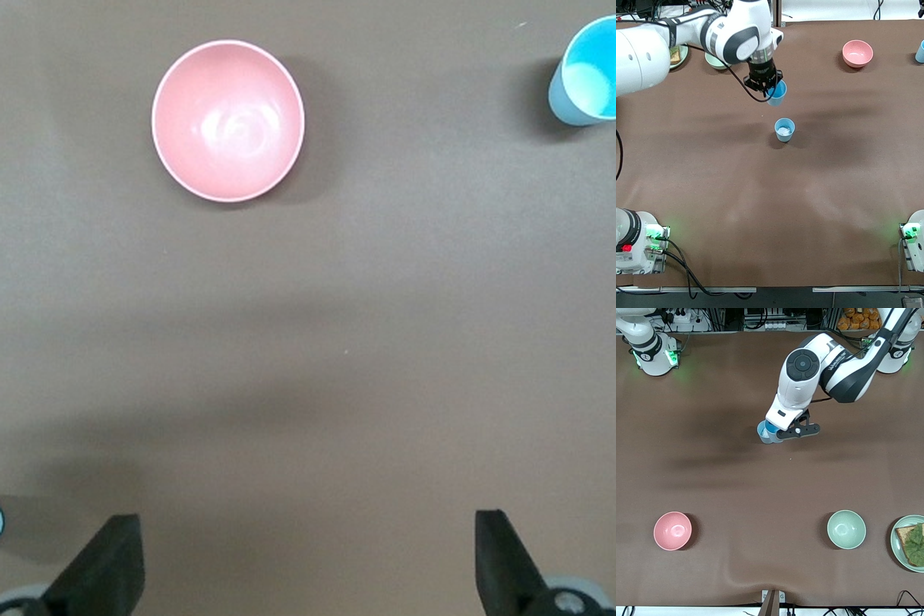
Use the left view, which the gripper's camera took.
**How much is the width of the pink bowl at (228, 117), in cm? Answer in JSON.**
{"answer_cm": 13.4}

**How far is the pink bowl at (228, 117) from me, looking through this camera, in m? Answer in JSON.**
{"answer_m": 0.513}

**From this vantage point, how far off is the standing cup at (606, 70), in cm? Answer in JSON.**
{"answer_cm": 48.5}

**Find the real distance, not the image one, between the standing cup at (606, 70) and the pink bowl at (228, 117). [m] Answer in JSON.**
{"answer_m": 0.334}

